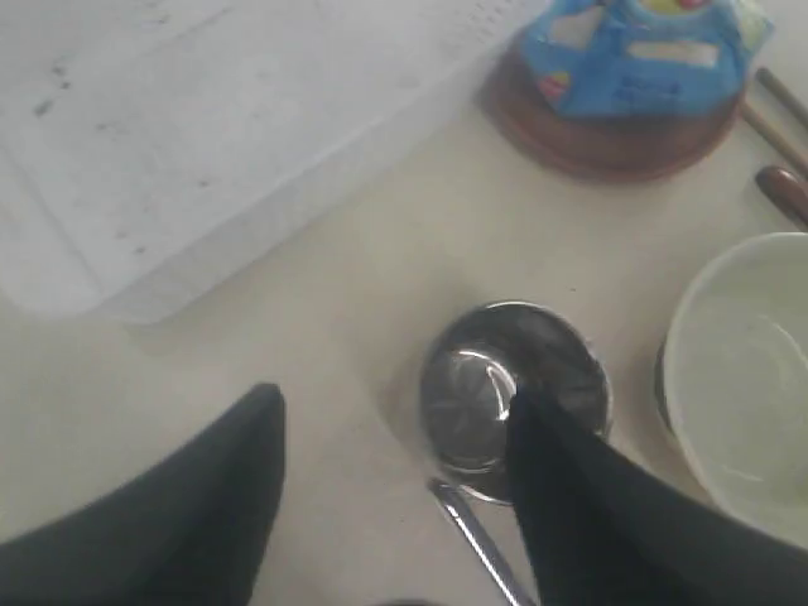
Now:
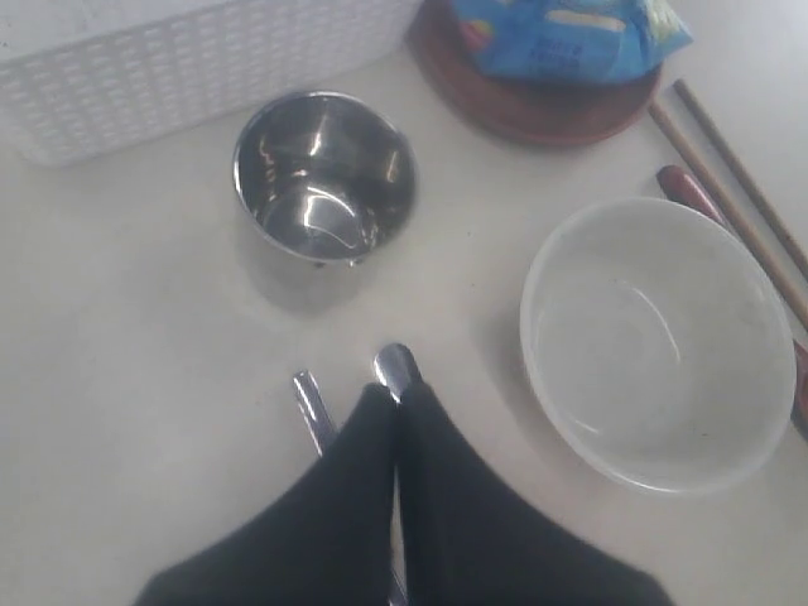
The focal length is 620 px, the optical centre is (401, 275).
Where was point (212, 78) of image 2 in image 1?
[301, 207]
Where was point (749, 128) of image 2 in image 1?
out of view
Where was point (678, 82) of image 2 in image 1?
[761, 72]
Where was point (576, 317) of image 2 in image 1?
[705, 361]
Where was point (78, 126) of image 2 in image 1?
[182, 291]
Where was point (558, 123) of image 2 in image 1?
[648, 152]
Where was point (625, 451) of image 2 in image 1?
[784, 499]
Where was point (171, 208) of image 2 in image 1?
[277, 335]
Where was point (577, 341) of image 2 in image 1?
[711, 387]
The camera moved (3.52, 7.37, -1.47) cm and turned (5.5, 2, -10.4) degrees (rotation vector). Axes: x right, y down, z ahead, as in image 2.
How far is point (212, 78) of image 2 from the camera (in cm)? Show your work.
Match in image 1: (301, 207)
Lens distortion: small
Corrected for the turn = (301, 207) rotated by (-5.5, -2, 10.4) degrees = (288, 247)
Disparity in y = 247 - 78 = 169 px
Pixels from centre = 247 - 275 = -28 px
Depth = (focal length * move down - pixels from centre * move ahead) / disparity = (620 * 7.37 - (-28) * (-1.47)) / 169 = (4569.4 - 41.16) / 169 = 4528.24 / 169 = 26.8 cm
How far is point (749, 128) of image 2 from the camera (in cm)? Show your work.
Match in image 1: out of view, so can't triangulate
Depth ≈ 38.4 cm
